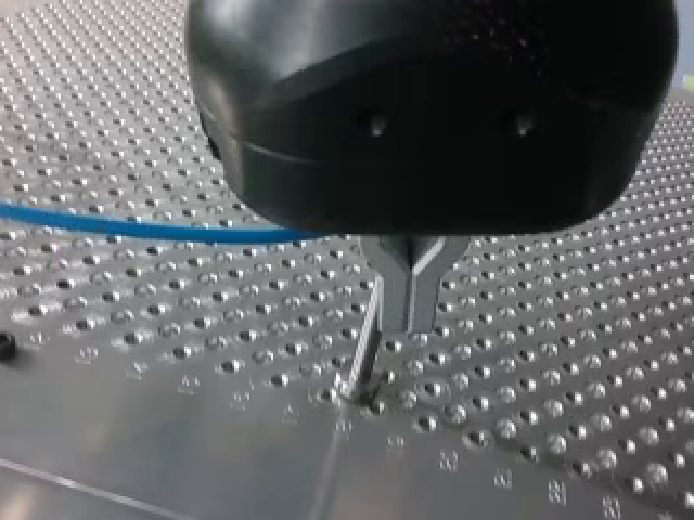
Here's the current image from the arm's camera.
Question: Tell me the distance from the viewpoint to the thin post @ (363, 358). In centimeters, please.
Answer: 25.0 cm

Question: How far back from the lens is the spot at (159, 274), in centimeters?
Answer: 29.9 cm

Question: Any idea how far the thin post @ (363, 358) is from the spot at (5, 291), in centimeters?
Answer: 14.8 cm

